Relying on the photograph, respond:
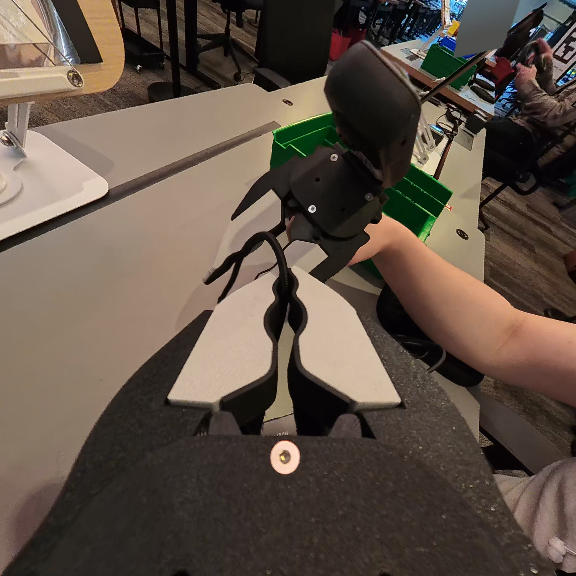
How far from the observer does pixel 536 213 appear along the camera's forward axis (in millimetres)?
2887

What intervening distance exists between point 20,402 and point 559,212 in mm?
4888

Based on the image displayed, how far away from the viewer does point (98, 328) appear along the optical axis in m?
0.246

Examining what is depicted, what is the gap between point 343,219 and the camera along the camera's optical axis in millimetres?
180

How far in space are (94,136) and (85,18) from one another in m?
0.197

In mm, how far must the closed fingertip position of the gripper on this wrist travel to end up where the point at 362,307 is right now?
254

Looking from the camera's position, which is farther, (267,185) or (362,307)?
(362,307)

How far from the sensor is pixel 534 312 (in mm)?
1795

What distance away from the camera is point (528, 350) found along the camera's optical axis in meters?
0.284

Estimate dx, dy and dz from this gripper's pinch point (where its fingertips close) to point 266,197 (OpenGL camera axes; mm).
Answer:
(-15, 63, -47)

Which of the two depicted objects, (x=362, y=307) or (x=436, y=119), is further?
(x=436, y=119)

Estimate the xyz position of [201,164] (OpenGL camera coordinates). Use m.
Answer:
(-0.153, 0.219, -0.428)

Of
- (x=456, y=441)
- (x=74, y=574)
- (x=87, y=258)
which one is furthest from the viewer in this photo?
(x=87, y=258)

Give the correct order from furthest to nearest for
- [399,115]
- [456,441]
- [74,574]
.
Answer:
[399,115]
[456,441]
[74,574]

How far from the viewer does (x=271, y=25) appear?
1.002 metres

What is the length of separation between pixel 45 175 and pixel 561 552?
27.91 inches

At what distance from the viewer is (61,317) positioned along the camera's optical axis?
24.0cm

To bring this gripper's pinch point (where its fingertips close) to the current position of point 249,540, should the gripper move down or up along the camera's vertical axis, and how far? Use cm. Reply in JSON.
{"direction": "down", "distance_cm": 4.9}

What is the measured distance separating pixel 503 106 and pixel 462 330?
3.182m

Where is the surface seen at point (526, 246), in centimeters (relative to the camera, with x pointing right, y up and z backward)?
(231.8, 40.3, -234.4)

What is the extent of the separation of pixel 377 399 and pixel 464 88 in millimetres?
2213

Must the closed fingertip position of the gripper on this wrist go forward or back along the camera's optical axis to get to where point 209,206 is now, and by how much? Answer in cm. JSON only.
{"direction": "forward", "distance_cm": 23.8}

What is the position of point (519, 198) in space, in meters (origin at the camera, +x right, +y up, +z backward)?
(2.873, 1.115, -3.000)

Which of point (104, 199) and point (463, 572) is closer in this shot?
point (463, 572)

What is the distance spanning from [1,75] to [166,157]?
0.750ft

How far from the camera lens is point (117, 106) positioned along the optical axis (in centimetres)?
156.9

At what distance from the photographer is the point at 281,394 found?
268 millimetres
